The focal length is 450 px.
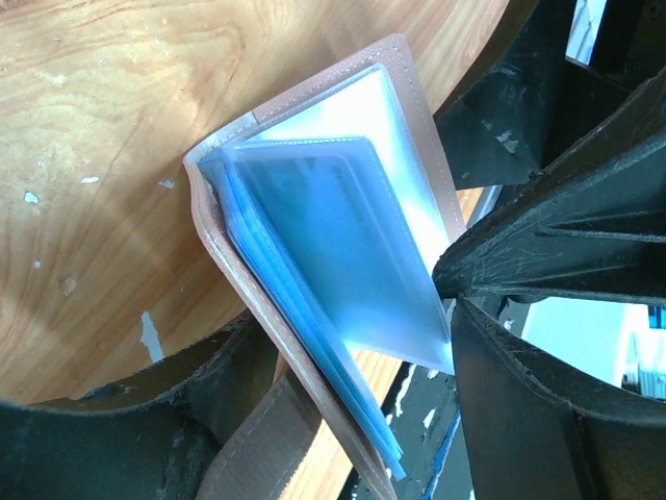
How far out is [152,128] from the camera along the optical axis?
0.136 meters

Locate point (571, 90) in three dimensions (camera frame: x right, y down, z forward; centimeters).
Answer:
(9.5, -6.3, 17.1)

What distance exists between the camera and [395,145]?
170 mm

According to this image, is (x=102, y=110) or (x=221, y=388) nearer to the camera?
(x=221, y=388)

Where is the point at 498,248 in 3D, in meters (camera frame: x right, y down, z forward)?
(0.048, 0.000, 0.127)

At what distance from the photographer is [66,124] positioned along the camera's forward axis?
12.0 centimetres

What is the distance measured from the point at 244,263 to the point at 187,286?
3.9cm

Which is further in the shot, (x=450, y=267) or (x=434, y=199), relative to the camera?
(x=434, y=199)

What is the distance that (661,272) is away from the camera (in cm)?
13.6

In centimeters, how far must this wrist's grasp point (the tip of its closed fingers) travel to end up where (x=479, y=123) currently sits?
8.8

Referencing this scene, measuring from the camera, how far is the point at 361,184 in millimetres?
120

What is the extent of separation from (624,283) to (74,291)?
0.533 ft

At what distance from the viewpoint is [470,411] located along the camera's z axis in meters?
0.114

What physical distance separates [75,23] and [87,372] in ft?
0.298

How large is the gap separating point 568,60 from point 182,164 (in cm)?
15.0

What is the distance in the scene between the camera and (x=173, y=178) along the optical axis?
0.461 ft

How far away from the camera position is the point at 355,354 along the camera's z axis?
0.204m

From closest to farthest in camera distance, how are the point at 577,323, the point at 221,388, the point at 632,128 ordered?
the point at 221,388, the point at 632,128, the point at 577,323

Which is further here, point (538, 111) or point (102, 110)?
point (538, 111)

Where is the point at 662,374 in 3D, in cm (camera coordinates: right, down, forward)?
(265.7, 100.5, 338.0)

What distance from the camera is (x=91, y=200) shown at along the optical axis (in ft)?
0.408

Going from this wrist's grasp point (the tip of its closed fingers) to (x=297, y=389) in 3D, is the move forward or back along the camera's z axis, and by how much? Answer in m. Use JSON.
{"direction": "back", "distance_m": 0.019}

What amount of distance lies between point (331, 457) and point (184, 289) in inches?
4.04

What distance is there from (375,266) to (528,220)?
0.046 m

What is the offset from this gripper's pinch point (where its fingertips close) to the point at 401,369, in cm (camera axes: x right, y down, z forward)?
(2.5, 4.4, 8.5)

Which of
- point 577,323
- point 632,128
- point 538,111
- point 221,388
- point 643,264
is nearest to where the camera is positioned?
point 221,388

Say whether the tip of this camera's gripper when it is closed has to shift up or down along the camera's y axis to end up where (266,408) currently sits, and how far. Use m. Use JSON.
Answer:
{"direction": "down", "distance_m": 0.022}
